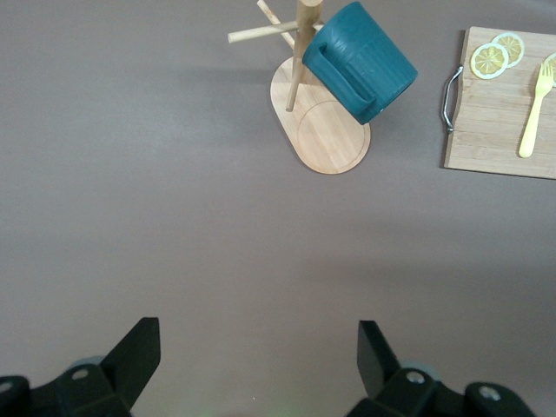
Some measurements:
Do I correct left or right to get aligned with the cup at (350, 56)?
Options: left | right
right

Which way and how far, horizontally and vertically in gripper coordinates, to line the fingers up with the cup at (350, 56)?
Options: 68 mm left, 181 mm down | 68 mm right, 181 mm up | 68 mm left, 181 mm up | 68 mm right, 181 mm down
68 mm right, 181 mm up

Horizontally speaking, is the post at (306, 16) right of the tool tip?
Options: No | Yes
Yes

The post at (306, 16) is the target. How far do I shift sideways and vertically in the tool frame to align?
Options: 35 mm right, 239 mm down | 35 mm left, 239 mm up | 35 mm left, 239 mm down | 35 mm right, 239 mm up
35 mm right, 239 mm up

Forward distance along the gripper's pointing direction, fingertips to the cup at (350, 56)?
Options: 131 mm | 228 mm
131 mm

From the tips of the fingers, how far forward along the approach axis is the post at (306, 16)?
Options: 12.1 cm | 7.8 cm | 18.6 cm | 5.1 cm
18.6 cm

